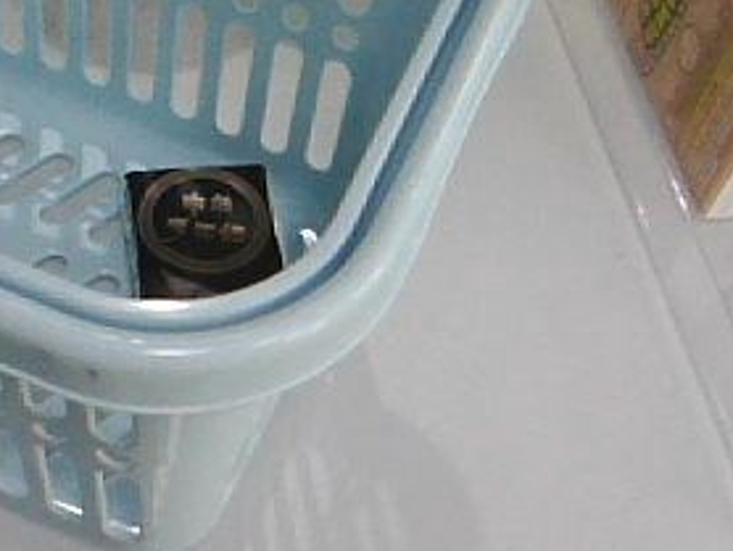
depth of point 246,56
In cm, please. 50.8
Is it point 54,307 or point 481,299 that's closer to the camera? point 54,307
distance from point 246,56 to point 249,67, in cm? 0.4
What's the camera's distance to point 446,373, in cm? 49.1
